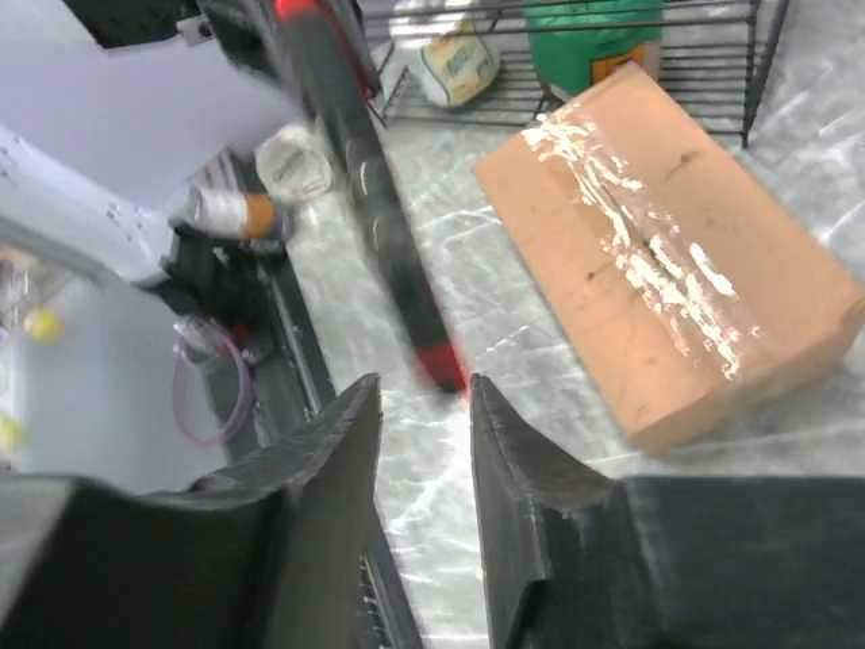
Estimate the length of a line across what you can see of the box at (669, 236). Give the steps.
True size ≈ 28.0 cm
Edges: (585, 92), (765, 400)
Apparent size = √((765 - 585)² + (400 - 92)²) = 357 px
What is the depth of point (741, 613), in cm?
3.2
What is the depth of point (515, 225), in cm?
43.0
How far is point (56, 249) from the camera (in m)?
0.817
